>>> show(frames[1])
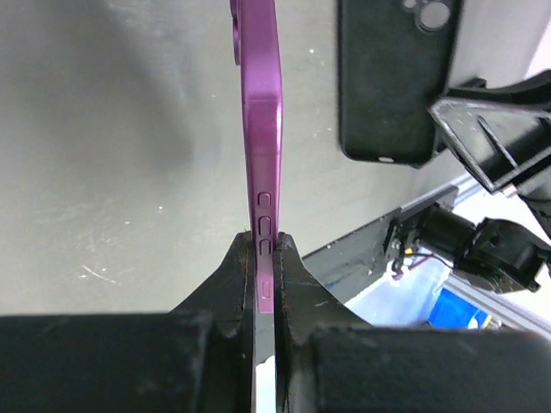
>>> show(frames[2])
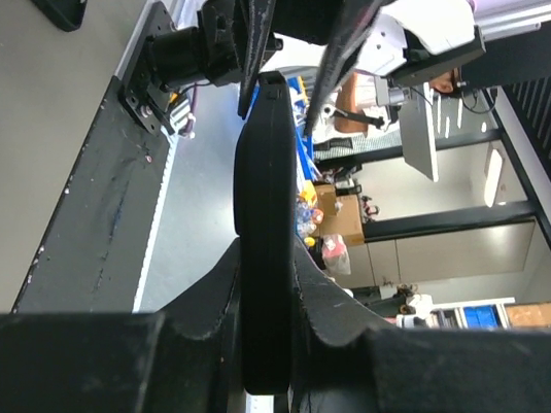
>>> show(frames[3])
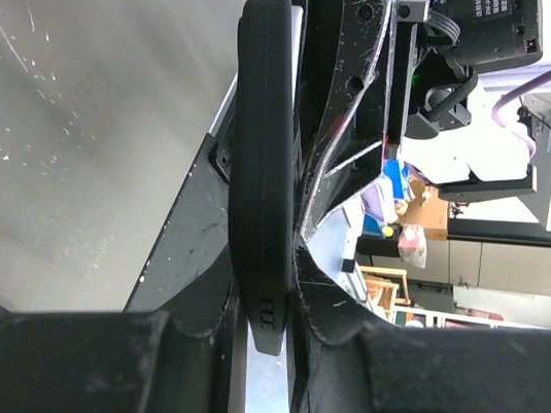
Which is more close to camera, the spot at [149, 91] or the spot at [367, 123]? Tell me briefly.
The spot at [367, 123], it seems.
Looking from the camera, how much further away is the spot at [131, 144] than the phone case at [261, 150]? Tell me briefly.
Something like 220 millimetres.
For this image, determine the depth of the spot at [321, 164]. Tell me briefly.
About 189 millimetres from the camera.
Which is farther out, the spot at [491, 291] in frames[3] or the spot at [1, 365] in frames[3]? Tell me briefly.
The spot at [491, 291] in frames[3] is more distant.
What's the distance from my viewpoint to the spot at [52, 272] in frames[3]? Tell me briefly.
Looks like 241 millimetres.
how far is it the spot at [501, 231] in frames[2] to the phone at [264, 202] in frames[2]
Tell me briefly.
The distance is about 5209 millimetres.
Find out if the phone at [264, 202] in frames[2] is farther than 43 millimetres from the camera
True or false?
True
